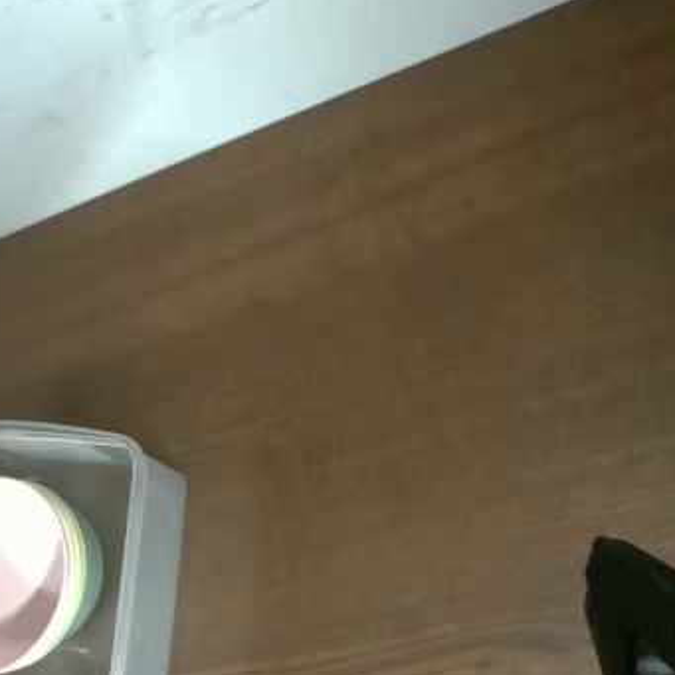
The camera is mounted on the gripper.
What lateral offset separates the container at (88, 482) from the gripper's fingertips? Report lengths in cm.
12.1 left
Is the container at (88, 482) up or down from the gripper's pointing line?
down
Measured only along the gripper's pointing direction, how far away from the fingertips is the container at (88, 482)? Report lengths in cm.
32.0
